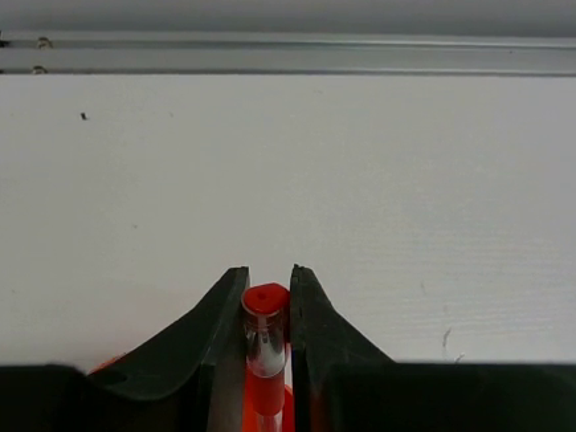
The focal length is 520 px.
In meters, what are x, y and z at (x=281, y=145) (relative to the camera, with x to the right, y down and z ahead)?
(-0.005, -0.055, 0.403)

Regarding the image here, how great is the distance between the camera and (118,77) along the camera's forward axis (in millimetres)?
415

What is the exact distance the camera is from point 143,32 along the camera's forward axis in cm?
44.8

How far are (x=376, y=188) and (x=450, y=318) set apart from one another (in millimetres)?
109

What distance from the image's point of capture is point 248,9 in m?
0.455

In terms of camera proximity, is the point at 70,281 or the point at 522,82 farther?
the point at 522,82

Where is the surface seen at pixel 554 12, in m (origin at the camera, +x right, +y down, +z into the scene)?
(0.245, -0.187, 0.473)

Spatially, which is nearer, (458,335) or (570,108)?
(458,335)

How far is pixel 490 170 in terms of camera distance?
1.339 ft

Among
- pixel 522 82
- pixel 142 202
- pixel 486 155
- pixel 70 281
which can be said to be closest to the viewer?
pixel 70 281

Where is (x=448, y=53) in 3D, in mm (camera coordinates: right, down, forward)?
(144, -146, 465)

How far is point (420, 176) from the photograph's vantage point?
0.402 metres

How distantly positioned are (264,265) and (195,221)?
5.9cm

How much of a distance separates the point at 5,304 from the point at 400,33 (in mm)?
400

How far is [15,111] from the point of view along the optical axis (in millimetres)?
397

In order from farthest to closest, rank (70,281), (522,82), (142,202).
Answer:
(522,82) > (142,202) > (70,281)

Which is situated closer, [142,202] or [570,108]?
[142,202]

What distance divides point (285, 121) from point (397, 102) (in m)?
0.095

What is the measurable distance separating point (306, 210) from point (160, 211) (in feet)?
0.349

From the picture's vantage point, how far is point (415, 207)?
0.392 metres

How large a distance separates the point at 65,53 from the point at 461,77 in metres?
0.335

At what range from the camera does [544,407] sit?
0.106 ft

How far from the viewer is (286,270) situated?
0.367 m
